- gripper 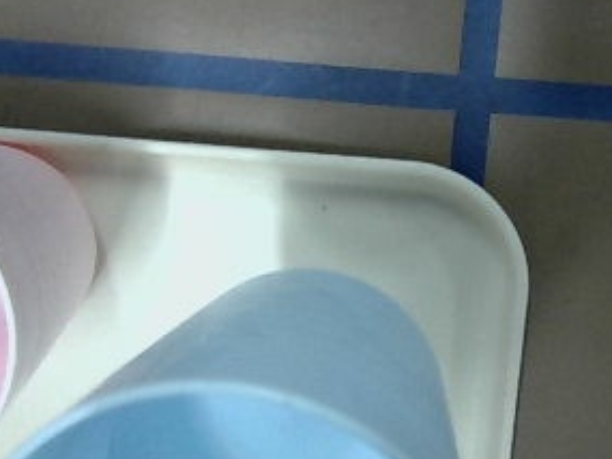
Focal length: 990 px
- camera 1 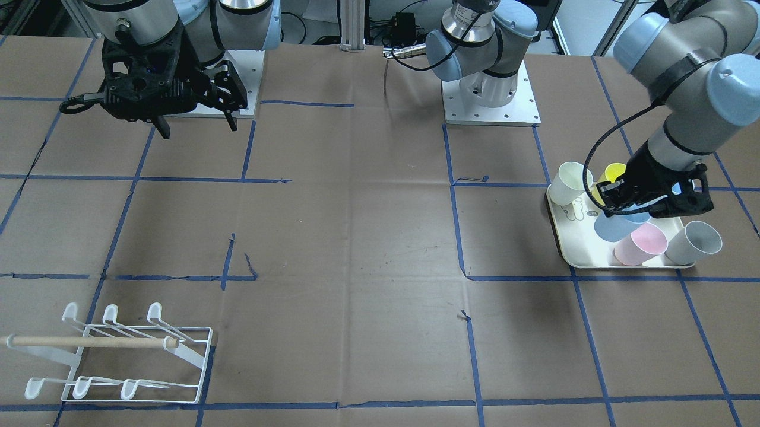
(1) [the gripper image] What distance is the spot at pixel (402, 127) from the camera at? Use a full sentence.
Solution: Relative to the camera, the spot at pixel (402, 127) sits at a depth of 27.7 cm.
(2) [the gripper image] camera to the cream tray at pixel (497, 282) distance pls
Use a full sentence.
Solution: The cream tray at pixel (497, 282) sits 28.0 cm from the camera.
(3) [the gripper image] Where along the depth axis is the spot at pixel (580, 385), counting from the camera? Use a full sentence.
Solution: The distance between the camera and the spot at pixel (580, 385) comes out to 28.6 cm.
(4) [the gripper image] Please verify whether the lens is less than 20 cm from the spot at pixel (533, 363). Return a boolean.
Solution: false
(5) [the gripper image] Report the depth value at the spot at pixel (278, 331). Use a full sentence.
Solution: The picture puts the spot at pixel (278, 331) at a depth of 16.0 cm.
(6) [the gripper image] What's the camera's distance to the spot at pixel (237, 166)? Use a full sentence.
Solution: Measured from the camera, the spot at pixel (237, 166) is 28.2 cm away.
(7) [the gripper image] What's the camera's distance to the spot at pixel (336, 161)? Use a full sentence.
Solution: The range from the camera to the spot at pixel (336, 161) is 27.7 cm.
